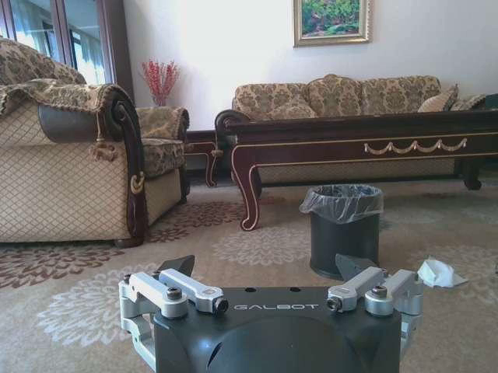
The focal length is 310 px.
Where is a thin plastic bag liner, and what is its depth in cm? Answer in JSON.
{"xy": [343, 203], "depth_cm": 88.8}
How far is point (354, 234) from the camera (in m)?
0.900
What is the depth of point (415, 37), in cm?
318.7
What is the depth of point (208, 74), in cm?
334.4
